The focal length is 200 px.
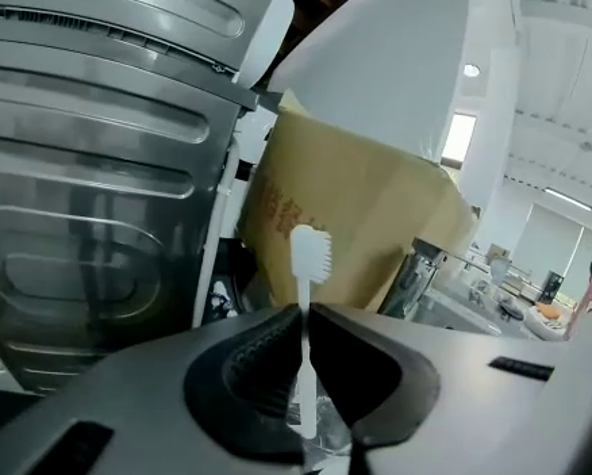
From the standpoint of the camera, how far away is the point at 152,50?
0.574 feet

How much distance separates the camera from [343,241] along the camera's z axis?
367 mm

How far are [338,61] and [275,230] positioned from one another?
4.517 feet

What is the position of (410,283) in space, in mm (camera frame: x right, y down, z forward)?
(151, 65, 253)

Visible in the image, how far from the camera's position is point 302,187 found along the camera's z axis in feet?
1.46

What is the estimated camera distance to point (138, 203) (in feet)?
0.92

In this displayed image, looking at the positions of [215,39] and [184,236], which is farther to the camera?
[184,236]

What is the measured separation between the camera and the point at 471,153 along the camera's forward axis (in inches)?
47.32

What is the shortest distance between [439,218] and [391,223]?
0.287 feet

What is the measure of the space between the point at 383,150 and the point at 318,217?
0.18 meters

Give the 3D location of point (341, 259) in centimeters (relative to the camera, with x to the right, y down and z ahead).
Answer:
(8.2, 4.0, 37.1)

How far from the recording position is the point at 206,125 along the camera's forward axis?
279mm

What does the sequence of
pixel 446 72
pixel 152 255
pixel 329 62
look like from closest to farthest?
pixel 152 255
pixel 446 72
pixel 329 62

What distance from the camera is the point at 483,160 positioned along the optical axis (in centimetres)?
113.8

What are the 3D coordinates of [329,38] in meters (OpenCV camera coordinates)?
(0.263, -1.552, 1.152)

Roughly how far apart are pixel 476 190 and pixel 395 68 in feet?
3.51

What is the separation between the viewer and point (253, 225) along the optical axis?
62.6 centimetres

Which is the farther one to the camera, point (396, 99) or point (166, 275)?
point (396, 99)

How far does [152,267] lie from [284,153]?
395 millimetres

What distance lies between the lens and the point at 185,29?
0.18 metres

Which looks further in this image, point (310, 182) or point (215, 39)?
point (310, 182)

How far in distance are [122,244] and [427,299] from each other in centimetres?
47.9

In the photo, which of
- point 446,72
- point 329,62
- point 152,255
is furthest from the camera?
point 329,62
